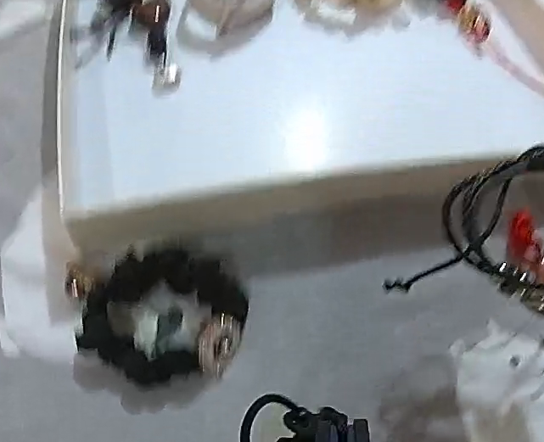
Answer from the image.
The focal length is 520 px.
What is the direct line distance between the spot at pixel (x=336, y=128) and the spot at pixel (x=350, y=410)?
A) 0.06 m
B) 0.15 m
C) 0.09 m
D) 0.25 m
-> B
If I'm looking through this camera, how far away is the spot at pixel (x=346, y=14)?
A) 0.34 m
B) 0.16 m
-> A
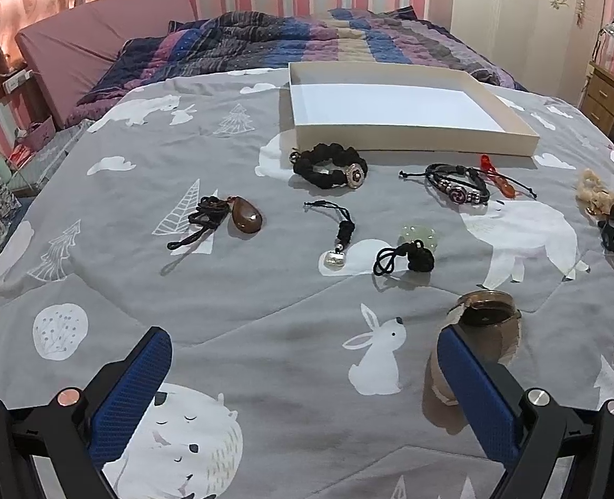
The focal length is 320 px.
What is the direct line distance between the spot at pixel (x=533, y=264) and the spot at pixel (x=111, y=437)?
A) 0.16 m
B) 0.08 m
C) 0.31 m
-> C
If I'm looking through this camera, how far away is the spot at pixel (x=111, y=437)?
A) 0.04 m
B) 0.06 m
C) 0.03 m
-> B
